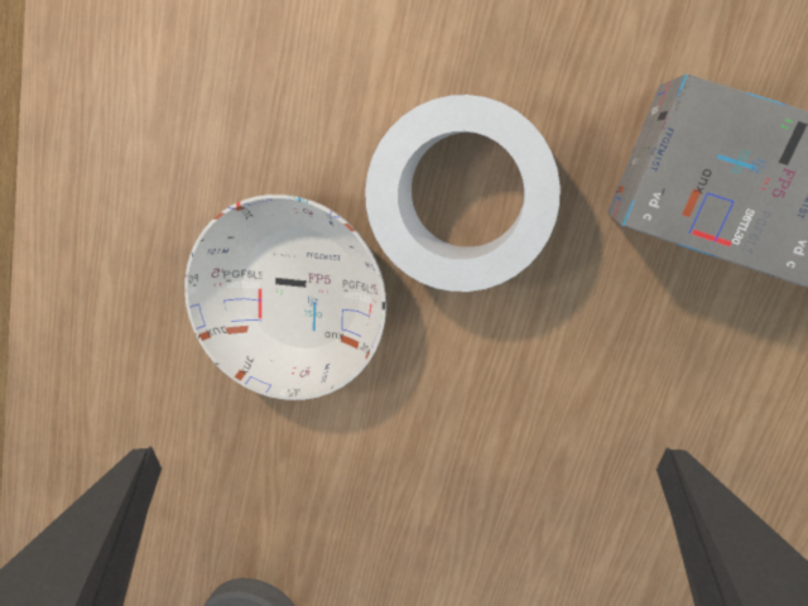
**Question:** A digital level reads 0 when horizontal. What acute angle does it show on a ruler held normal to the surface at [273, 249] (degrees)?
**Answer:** Around 90 deg.

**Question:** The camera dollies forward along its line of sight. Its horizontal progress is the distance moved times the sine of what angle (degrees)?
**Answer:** Around 18 deg.

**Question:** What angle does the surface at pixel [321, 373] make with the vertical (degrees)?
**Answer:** Around 37 deg.

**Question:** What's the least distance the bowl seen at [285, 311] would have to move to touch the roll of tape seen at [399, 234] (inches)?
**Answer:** Around 0.4 inches.

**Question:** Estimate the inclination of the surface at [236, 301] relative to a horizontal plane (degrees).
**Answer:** Around 41 deg.

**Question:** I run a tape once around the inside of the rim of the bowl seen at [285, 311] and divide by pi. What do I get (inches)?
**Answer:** Around 5.4 inches.

